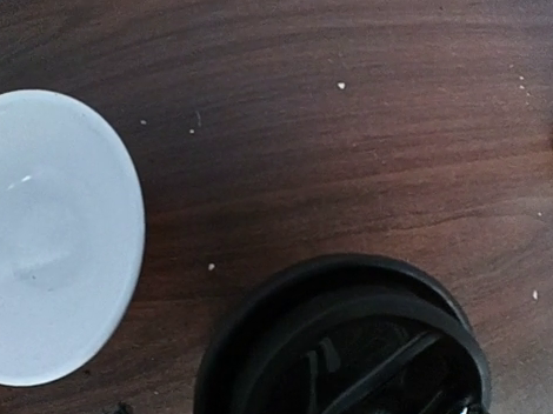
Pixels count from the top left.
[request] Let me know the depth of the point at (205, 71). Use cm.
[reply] Approx. 20.9 centimetres
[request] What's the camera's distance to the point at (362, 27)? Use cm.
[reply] Approx. 22.8 centimetres
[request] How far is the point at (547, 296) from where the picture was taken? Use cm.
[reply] Approx. 21.3 centimetres
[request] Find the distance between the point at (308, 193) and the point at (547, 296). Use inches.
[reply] Approx. 6.8 inches
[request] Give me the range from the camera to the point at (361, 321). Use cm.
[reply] Approx. 9.4 centimetres
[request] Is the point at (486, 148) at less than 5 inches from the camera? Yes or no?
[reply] No
